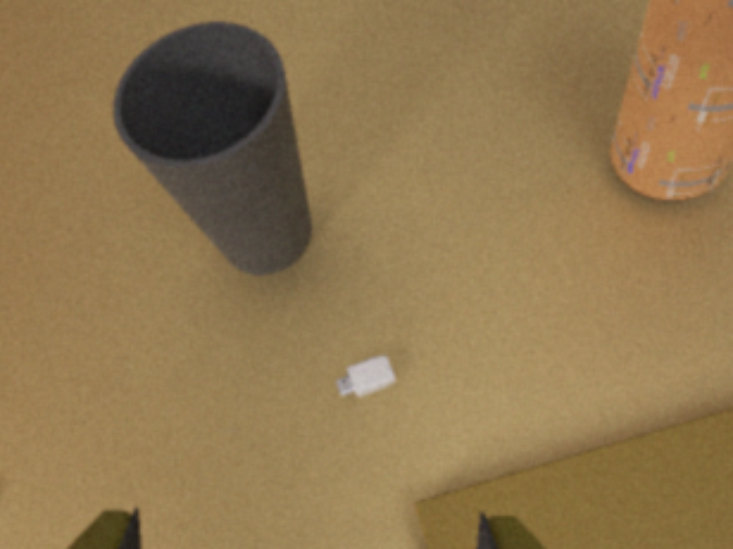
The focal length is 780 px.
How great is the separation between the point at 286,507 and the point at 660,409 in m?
0.165

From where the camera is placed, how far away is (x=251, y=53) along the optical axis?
0.322 metres

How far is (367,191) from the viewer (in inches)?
15.91

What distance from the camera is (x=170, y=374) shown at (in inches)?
14.63

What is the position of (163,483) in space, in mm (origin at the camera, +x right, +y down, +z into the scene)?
(-93, 96, 347)

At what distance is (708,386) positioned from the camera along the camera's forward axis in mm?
339

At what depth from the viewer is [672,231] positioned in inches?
14.69

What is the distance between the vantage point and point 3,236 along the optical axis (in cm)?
42.2

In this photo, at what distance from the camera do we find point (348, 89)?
0.436m

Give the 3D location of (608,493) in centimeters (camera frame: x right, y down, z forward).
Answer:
(9.2, 8.4, 30.3)

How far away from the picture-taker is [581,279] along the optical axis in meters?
0.368

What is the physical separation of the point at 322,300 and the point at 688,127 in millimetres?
174

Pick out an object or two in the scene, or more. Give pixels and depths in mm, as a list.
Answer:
- can [722,24]: 280 mm
- plug [367,376]: 351 mm
- cup [205,115]: 354 mm
